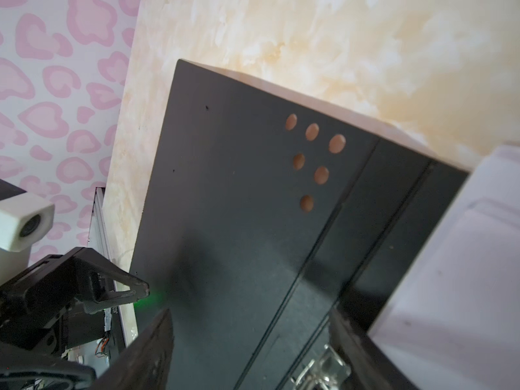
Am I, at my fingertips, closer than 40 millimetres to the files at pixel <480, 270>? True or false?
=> false
